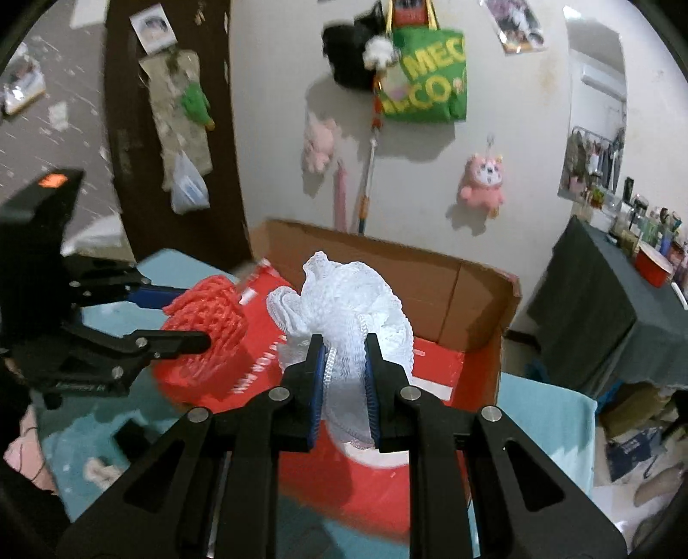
What's the depth to the white pouf at (348, 301)?
1) 12.1 cm
2) 5.7 cm
3) 25.9 cm
1) 12.1 cm
Given 54 cm, is point (336, 447) nearer the camera than that?
1) No
2) Yes
2) Yes
Need depth of point (254, 382) from the camera.
1) 30.0 cm
2) 47.5 cm
1) 30.0 cm
what depth is point (474, 84) at
1) 73.0 cm
2) 21.9 cm
3) 40.0 cm
1) 73.0 cm
Report the depth value at point (188, 221).
1) 18.1 cm
2) 34.9 cm
3) 129.7 cm
4) 67.3 cm
3) 129.7 cm
From the camera, how far is point (479, 234)?
1) 74.5 cm
2) 105.8 cm
2) 105.8 cm
